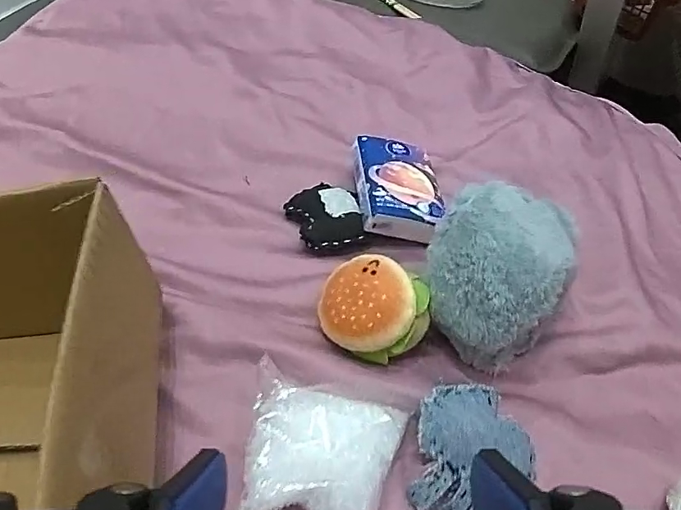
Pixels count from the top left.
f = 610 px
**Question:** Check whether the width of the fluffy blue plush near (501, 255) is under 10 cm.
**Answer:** Yep.

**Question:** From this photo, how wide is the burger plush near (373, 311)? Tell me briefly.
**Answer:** The burger plush near (373, 311) measures 5.5 cm across.

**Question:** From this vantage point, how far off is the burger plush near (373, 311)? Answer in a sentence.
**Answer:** From the viewpoint of this photo, the burger plush near (373, 311) is 28.1 cm away.

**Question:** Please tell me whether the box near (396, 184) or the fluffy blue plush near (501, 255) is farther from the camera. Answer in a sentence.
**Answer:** When the box near (396, 184) and the fluffy blue plush near (501, 255) are compared by camera distance, the farther is the box.

